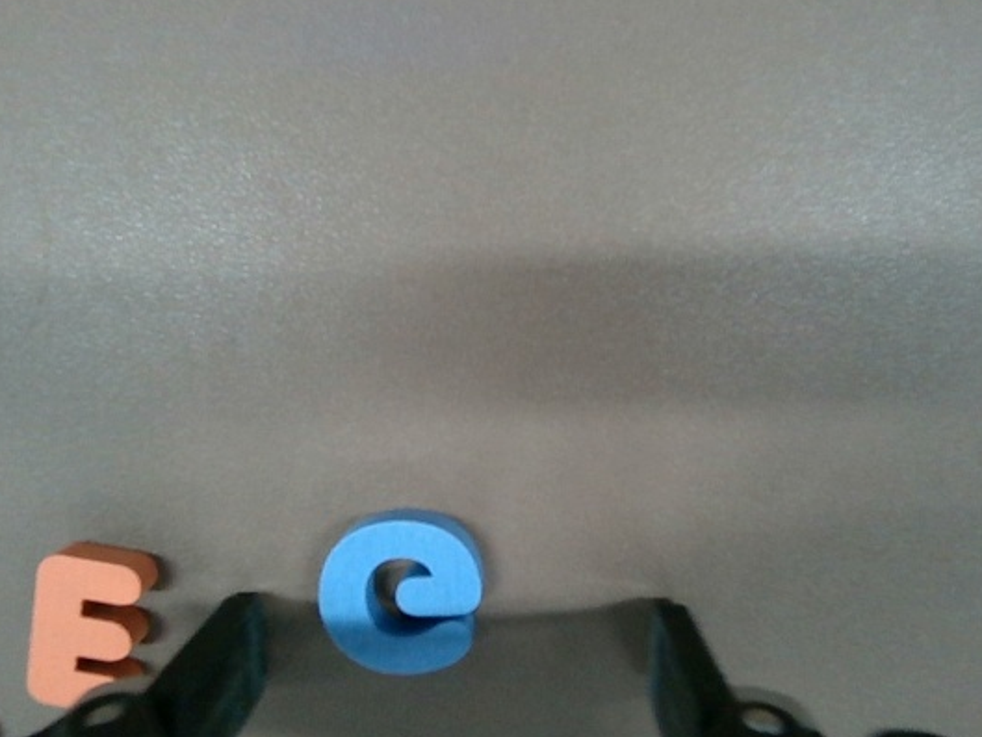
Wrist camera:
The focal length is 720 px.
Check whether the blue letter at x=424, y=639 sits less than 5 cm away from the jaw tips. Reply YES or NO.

YES.

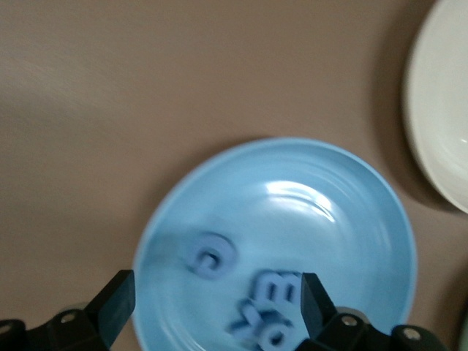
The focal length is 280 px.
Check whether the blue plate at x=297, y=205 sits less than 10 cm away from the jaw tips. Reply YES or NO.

YES.

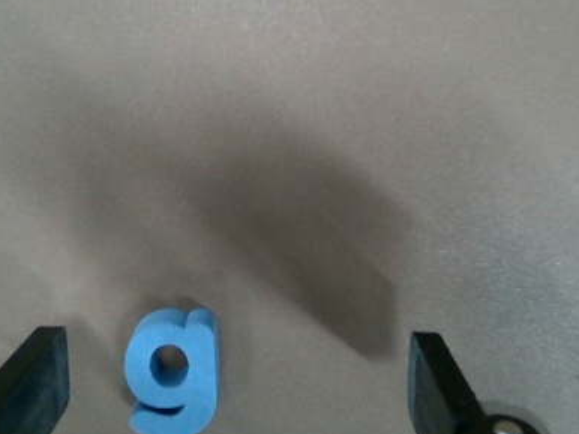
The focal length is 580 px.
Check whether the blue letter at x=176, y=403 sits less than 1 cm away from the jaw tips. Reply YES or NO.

NO.

